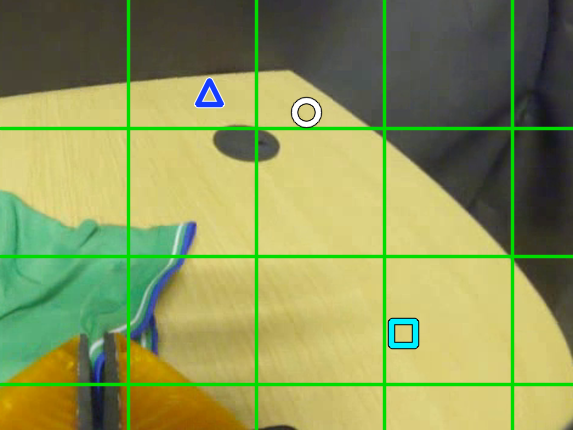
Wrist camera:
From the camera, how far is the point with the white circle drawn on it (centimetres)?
35.3
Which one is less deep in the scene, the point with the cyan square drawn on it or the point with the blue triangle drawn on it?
point with the cyan square drawn on it
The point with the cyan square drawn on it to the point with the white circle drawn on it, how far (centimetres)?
23.8
